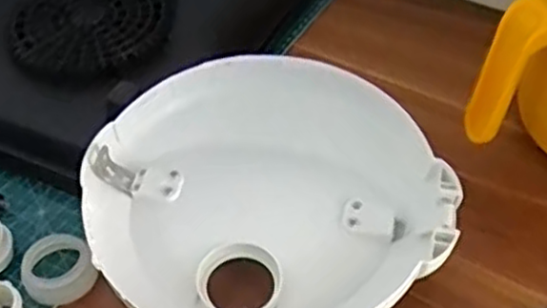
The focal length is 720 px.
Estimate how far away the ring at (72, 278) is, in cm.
44.9
